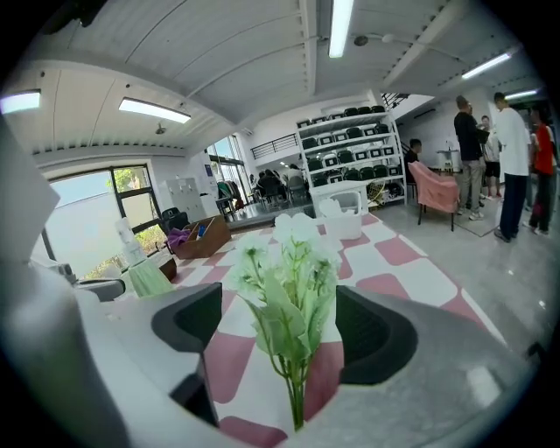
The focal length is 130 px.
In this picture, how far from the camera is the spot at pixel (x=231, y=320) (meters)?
0.16m
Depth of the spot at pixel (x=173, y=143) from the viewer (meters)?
2.65m
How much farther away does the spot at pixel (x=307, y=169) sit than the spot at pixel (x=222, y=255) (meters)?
1.89m
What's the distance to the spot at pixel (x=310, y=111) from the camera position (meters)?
5.97m
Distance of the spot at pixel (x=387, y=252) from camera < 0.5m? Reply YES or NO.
YES
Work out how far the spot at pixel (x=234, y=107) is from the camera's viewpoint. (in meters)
2.25m
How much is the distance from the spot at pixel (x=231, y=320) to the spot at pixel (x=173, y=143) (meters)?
4.24m
